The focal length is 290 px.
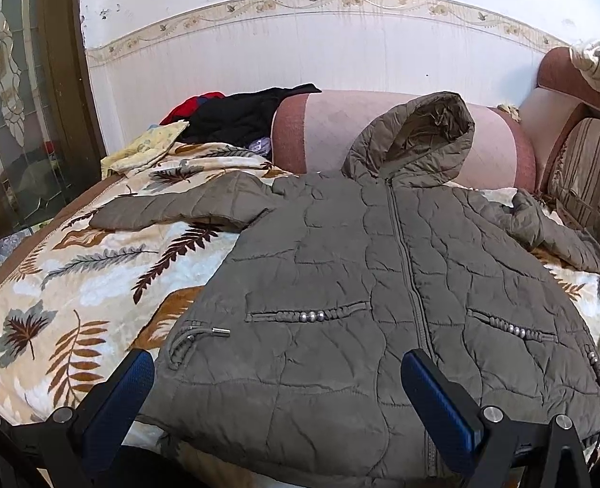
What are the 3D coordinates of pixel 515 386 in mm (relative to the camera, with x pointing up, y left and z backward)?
(-136, -222, -210)

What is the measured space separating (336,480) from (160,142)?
0.998m

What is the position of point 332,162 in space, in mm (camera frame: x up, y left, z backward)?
(221, -90, -773)

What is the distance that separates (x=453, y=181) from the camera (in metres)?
0.738

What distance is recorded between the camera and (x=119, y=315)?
33.8 centimetres

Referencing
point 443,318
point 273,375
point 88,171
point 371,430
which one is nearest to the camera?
point 371,430

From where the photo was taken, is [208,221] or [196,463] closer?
[196,463]

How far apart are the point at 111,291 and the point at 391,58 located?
1052mm

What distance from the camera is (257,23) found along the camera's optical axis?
0.835 metres

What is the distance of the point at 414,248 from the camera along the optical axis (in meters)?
0.428

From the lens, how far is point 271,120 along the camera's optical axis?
85.2 centimetres

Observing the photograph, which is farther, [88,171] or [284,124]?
[88,171]

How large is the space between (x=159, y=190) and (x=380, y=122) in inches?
22.28

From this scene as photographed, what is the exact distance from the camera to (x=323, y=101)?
2.581 ft

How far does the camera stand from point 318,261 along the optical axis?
0.395 m

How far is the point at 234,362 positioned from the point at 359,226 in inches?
12.22

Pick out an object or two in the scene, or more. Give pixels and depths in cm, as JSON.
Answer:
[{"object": "leaf-patterned blanket", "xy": [56, 300], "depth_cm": 35.3}, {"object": "quilted jacket", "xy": [376, 310], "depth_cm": 31.5}, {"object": "pink bolster", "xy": [319, 133], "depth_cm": 76.0}]

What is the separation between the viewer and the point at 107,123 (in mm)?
1077
